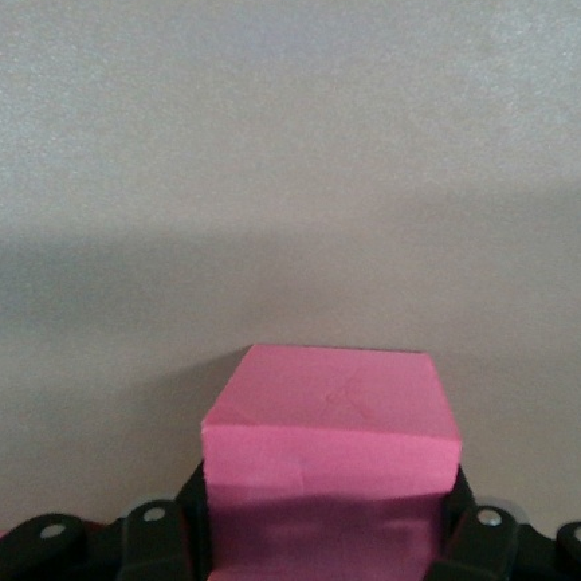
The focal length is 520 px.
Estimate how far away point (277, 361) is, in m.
0.156
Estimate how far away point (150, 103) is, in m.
0.154
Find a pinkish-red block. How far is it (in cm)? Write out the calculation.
Position in the image: (330, 444)
Endpoints: (205, 473), (455, 473)
Size in pixels = 455 - 205 = 250 px
Real size ≈ 5.7 cm
Depth = focal length * real size / size in pixels = 520 * 5.7 / 250 = 11.9 cm
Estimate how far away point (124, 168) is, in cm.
15.7
